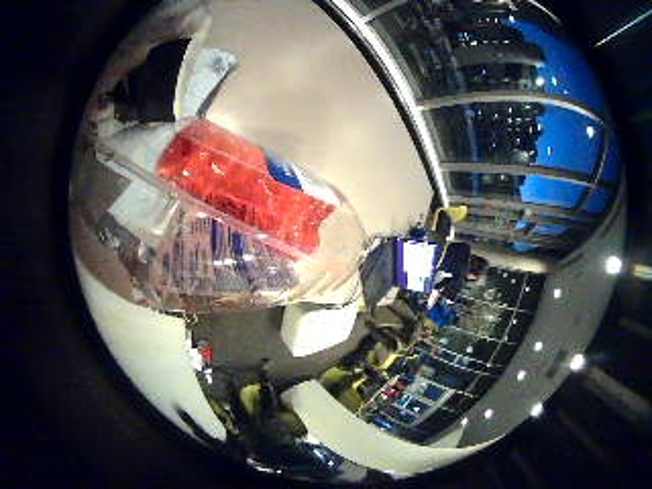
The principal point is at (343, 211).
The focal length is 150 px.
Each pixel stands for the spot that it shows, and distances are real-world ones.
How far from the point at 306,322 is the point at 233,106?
1202 mm

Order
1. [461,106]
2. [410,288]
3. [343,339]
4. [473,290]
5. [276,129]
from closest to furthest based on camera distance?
[276,129]
[410,288]
[343,339]
[461,106]
[473,290]

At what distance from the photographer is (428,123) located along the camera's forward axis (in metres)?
2.08

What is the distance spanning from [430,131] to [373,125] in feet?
7.02

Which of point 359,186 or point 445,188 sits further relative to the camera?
point 445,188

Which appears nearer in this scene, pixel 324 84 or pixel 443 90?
pixel 324 84

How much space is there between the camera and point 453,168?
2385mm

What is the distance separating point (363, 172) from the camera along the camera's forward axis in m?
0.59

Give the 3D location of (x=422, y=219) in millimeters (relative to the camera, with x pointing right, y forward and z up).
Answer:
(572, 1097, -113)

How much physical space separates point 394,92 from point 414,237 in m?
1.83

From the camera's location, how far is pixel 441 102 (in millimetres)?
1511

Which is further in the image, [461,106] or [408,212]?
[461,106]

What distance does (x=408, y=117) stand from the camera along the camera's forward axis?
1703 millimetres

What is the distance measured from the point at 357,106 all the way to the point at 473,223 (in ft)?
15.92

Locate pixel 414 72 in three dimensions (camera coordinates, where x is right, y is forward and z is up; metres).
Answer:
(1.030, 1.754, 2.024)

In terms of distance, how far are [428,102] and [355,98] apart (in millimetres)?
1750

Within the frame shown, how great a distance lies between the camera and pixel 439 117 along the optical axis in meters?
2.42

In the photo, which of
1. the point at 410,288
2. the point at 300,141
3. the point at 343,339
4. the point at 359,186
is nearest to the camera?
the point at 300,141

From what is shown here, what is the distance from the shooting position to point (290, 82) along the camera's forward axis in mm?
346

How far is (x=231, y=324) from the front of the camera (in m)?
0.77

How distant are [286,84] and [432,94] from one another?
2.88 m

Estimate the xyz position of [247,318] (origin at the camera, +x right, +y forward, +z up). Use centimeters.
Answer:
(-77.0, 86.2, -88.4)

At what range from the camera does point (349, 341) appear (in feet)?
5.47
